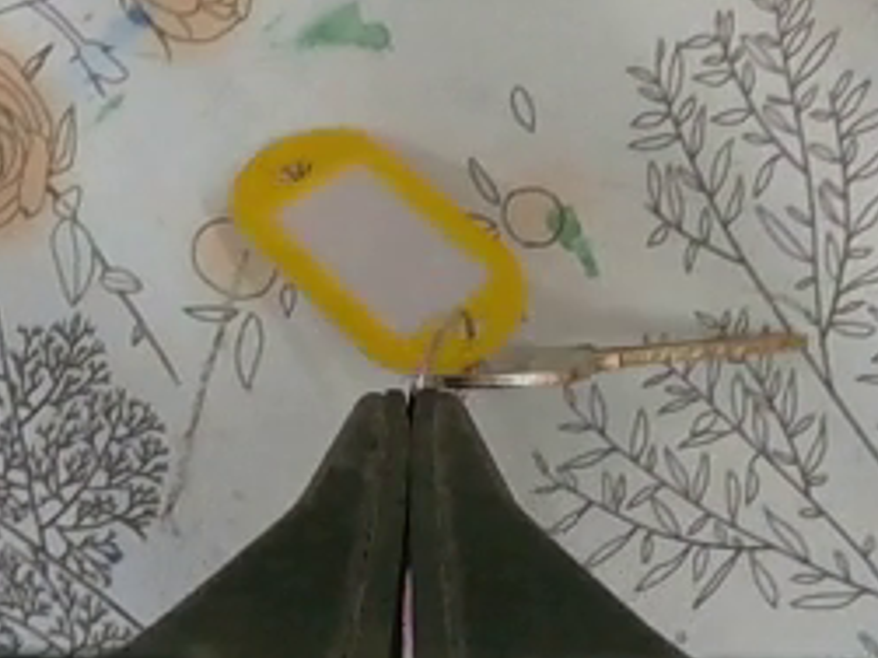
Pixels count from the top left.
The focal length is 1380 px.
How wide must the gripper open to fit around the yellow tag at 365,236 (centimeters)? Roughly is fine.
Around 2 centimeters, I'd say.

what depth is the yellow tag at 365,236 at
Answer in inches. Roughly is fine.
I'd estimate 7 inches.

